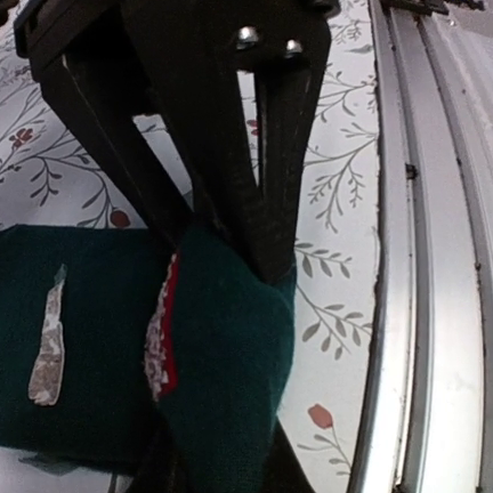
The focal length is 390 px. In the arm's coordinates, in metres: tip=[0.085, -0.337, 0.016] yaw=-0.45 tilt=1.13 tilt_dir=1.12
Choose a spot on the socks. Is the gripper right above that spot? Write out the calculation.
Socks: pixel (87, 355)
Spot straight below the gripper: (221, 421)
Error right in the image ≈ -0.040 m
Error up in the image ≈ 0.019 m
Image right, in the arm's axes = (cos(yaw), sin(yaw)) = (cos(-0.45), sin(-0.45)) = (0.900, -0.435)
Image up, in the arm's axes = (-sin(yaw), cos(yaw)) = (0.435, 0.900)
Move = error right * image right + error up * image up = -0.040 * (0.900, -0.435) + 0.019 * (0.435, 0.900) = (-0.028, 0.035) m
Target = tip + move = (0.085, -0.337) + (-0.028, 0.035) = (0.057, -0.302) m
Distance to move = sqrt((-0.028)^2 + 0.035^2) = 0.045 m
Lined up (within 0.02 m)? 0.045 >= 0.02, so no
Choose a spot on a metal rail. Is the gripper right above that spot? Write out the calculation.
Metal rail: pixel (452, 298)
Spot straight below the gripper: (221, 421)
Error right in the image ≈ 0.086 m
Error up in the image ≈ 0.039 m
Image right, in the arm's axes = (cos(yaw), sin(yaw)) = (cos(-0.45), sin(-0.45)) = (0.900, -0.435)
Image up, in the arm's axes = (-sin(yaw), cos(yaw)) = (0.435, 0.900)
Move = error right * image right + error up * image up = 0.086 * (0.900, -0.435) + 0.039 * (0.435, 0.900) = (0.094, -0.002) m
Target = tip + move = (0.085, -0.337) + (0.094, -0.002) = (0.179, -0.339) m
Distance to move = sqrt(0.094^2 + (-0.002)^2) = 0.094 m
Lined up (within 0.02 m)? 0.094 >= 0.02, so no
